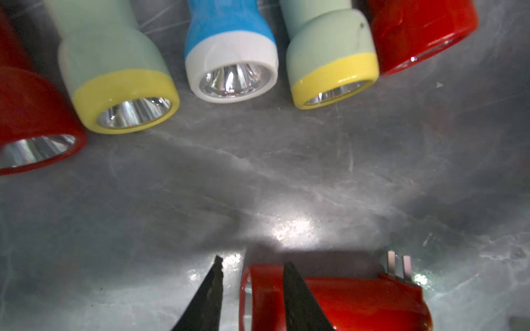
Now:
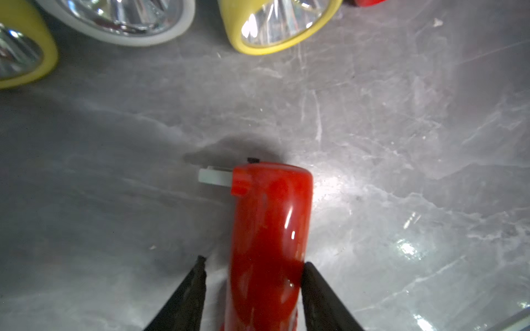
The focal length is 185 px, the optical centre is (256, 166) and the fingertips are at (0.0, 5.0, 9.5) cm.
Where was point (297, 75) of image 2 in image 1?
[335, 122]
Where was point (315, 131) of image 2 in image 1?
[348, 164]
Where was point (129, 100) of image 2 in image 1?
[214, 139]
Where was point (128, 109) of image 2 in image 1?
[212, 145]
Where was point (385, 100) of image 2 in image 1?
[401, 141]
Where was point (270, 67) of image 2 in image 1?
[315, 117]
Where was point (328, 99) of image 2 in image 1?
[357, 139]
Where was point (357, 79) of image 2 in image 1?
[380, 125]
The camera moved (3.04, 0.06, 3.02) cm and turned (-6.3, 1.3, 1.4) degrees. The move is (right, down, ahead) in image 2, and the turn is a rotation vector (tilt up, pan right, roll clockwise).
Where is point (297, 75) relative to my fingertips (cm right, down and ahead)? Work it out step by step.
Match in image 1: (335, 122)
Lens distortion: small
Without the rotation = (335, 122) rotated by (6.3, -1.3, -1.4) degrees = (331, 98)
Disparity in x = 331 - 297 = 34 px
Pixels from centre = 331 - 256 = 75 px
Depth = (focal length * move right - pixels from centre * move ahead) / disparity = (185 * 3.04 - 75 * 3.02) / 34 = (562.4 - 226.5) / 34 = 335.9 / 34 = 9.9 cm
Right of the camera ≈ 2.2 cm
Down from the camera ≈ -4.6 cm
Offset = (right, down, depth) - fingertips = (2.2, -4.6, 9.9) - (0.0, 5.0, 9.5) = (2.2, -9.6, 0.4) cm
Between the fingers? no
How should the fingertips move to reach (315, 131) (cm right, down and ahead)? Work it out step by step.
Match in image 1: (348, 164)
Lens distortion: small
Without the rotation = (348, 164) rotated by (6.3, -1.3, -1.4) degrees = (343, 141)
Disparity in x = 343 - 315 = 28 px
Pixels from centre = 343 - 256 = 87 px
Depth = (focal length * move right - pixels from centre * move ahead) / disparity = (185 * 3.04 - 87 * 3.02) / 28 = (562.4 - 262.74) / 28 = 299.66 / 28 = 10.7 cm
Right of the camera = (x - centre x) * depth / focal length = (315 - 256) * 10.7 / 185 = 3.4 cm
Down from the camera = (y - centre y) * depth / focal length = (131 - 166) * 10.7 / 185 = -2.0 cm
Offset = (right, down, depth) - fingertips = (3.4, -2.0, 10.7) - (0.0, 5.0, 9.5) = (3.4, -7.0, 1.2) cm
Between the fingers? no
